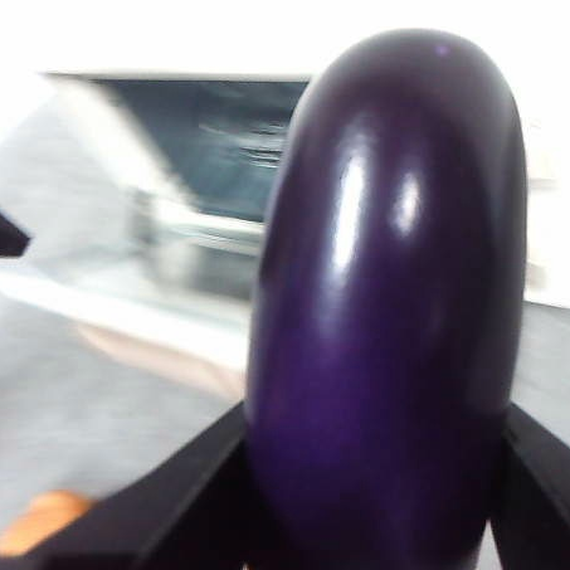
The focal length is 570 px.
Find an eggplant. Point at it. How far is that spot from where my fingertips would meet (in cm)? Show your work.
Where the fingertips would meet: pixel (374, 402), depth ≈ 12.3 cm
Eggplant: pixel (391, 279), depth ≈ 7.3 cm
Forward = object depth − fingertip depth = 7.3 − 12.3 = -5.0 cm
Right of the fingertips ≈ 0.2 cm
Down from the fingertips ≈ -2.8 cm
Straight-line distance = √(forward² + right² + down²) = √((-5.0)² + 0.2² + (-2.8)²) = 5.7 cm
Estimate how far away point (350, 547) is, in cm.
7.9
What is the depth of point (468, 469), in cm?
8.3
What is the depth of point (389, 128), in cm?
7.5
